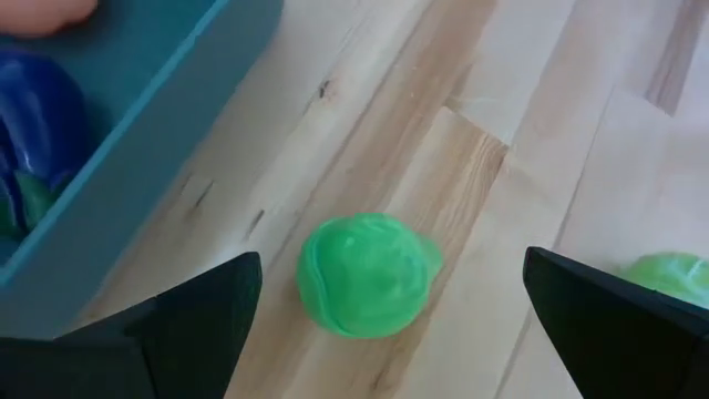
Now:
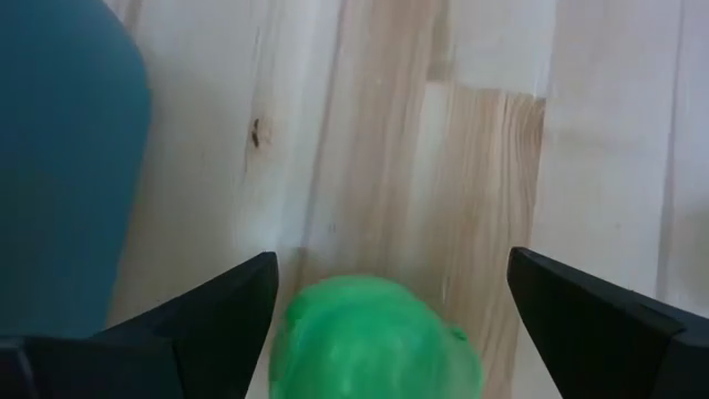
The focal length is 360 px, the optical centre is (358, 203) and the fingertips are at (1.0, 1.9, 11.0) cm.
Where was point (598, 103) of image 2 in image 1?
[538, 162]
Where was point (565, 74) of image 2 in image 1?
[524, 137]
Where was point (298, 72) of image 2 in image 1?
[365, 65]
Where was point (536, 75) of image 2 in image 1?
[509, 129]
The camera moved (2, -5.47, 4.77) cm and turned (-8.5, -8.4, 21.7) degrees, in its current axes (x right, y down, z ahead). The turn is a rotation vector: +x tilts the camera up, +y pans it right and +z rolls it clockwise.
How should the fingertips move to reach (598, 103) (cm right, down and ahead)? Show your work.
In image 1: (538, 162)
Lens distortion: small
Corrected for the turn = (538, 162) rotated by (8.5, 8.4, -21.7) degrees = (575, 17)
Shift in y = 17 - 103 = -86 px
Pixels from centre = 17 - 203 = -186 px
Depth = (focal length × move down - pixels from centre × move ahead) / shift = (360 × (-5.47) - (-186) × 4.77) / (-86) = (-1969.2 - (-887.22)) / (-86) = -1081.98 / (-86) = 12.6 cm
Right of the camera = (x - centre x) × depth / focal length = (598 - 358) × 12.6 / 360 = 8.4 cm
Down from the camera = (y - centre y) × depth / focal length = (103 - 203) × 12.6 / 360 = -3.5 cm
Offset = (right, down, depth) - fingertips = (8.4, -3.5, 12.6) - (1.0, 1.9, 11.0) = (7.4, -5.4, 1.6) cm
Would closing now pinch that exact spot? no
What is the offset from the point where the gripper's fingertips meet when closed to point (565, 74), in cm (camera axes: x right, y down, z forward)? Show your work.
In image 1: (524, 137)
Lens distortion: small
Corrected for the turn = (524, 137) rotated by (8.5, 8.4, -21.7) degrees = (550, -3)
Shift in y = -3 - 74 = -77 px
Pixels from centre = -3 - 203 = -206 px
Depth = (focal length × move down - pixels from centre × move ahead) / shift = (360 × (-5.47) - (-206) × 4.77) / (-77) = (-1969.2 - (-982.62)) / (-77) = -986.58 / (-77) = 12.8 cm
Right of the camera = (x - centre x) × depth / focal length = (565 - 358) × 12.8 / 360 = 7.4 cm
Down from the camera = (y - centre y) × depth / focal length = (74 - 203) × 12.8 / 360 = -4.6 cm
Offset = (right, down, depth) - fingertips = (7.4, -4.6, 12.8) - (1.0, 1.9, 11.0) = (6.4, -6.5, 1.8) cm
Would closing now pinch that exact spot? no
